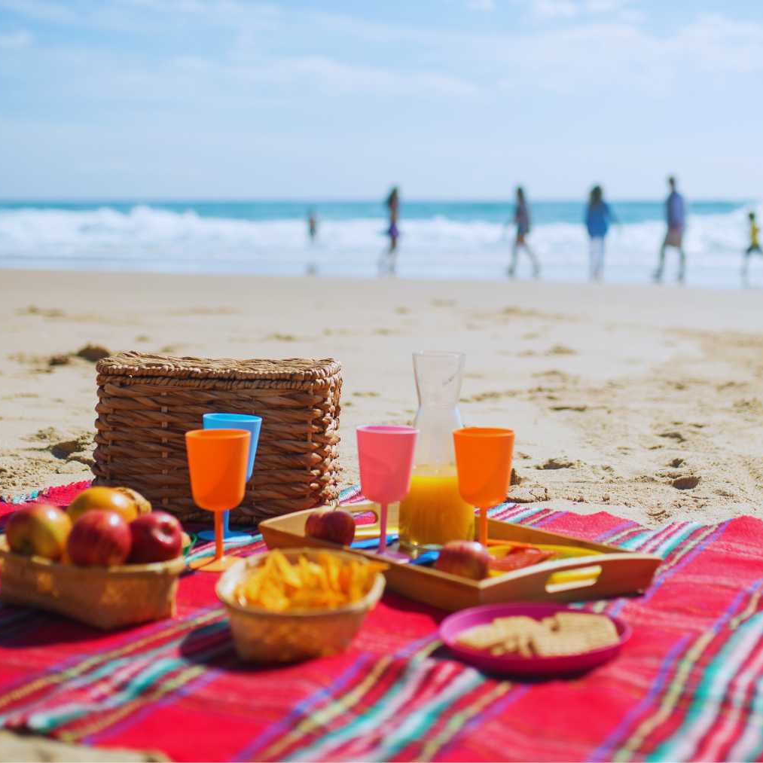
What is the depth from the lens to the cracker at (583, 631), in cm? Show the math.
Edges: (555, 630), (619, 635)
True span across the line of sight ≈ 13.1 cm
Apparent span = √((619 - 555)² + (635 - 630)²) = 64 px
Focal length ≈ 1020 px
Distance = focal length × true span / apparent span = 1020 × 13.1 / 64 = 208.8 cm
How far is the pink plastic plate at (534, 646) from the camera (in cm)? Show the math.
Edges: (439, 634), (625, 634)
True span across the line of sight ≈ 35.7 cm
Apparent span = 625 - 439 = 186 px
Distance = focal length × true span / apparent span = 1020 × 35.7 / 186 = 195.8 cm
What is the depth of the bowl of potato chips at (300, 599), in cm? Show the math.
Edges: (215, 588), (385, 588)
True span across the line of sight ≈ 33.0 cm
Apparent span = 385 - 215 = 170 px
Distance = focal length × true span / apparent span = 1020 × 33.0 / 170 = 198.0 cm
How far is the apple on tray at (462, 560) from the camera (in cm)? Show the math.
Edges: (434, 562), (491, 562)
True span across the line of sight ≈ 12.5 cm
Apparent span = 491 - 434 = 57 px
Distance = focal length × true span / apparent span = 1020 × 12.5 / 57 = 223.7 cm
